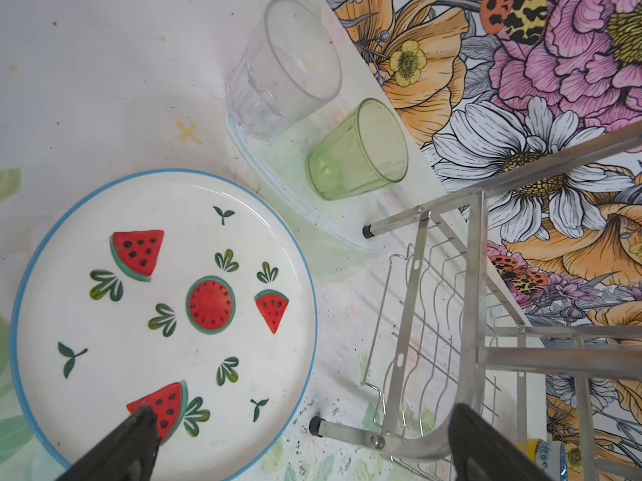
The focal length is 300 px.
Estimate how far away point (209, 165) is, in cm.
27.2
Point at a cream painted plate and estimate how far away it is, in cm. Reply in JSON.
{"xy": [128, 329], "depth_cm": 19.0}
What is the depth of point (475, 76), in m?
0.460
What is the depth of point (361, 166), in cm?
28.5
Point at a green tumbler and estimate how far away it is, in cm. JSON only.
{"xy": [358, 160], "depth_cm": 28.3}
